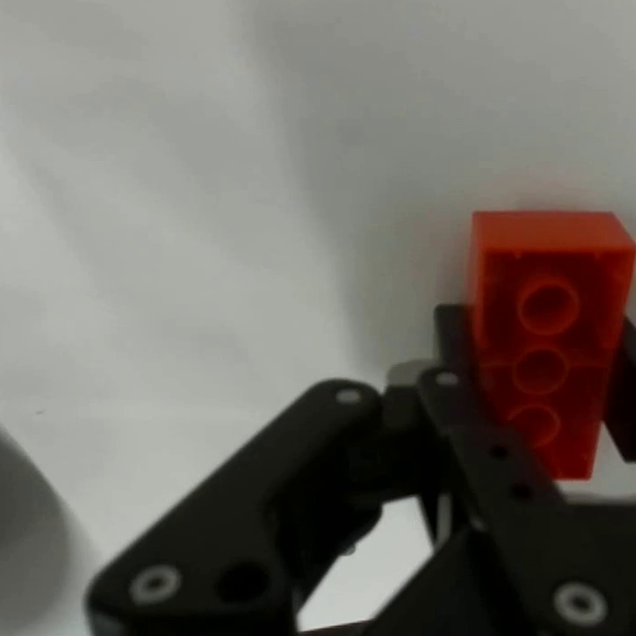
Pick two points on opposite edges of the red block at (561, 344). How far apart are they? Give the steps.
Real span: about 3.1 cm
Edge pixels: (473, 341), (616, 346)
Apparent span = sqrt((616 - 473)^2 + (346 - 341)^2) = 143 px
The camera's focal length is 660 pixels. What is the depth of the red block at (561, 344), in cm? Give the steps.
Depth = focal length * real span / apparent span = 660 * 3.1 / 143 = 14.3 cm
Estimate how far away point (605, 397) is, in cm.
15.0
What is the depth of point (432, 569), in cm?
8.4
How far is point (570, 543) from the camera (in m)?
0.076
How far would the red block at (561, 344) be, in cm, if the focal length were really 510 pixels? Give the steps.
Depth = focal length * real span / apparent span = 510 * 3.1 / 143 = 11.1 cm
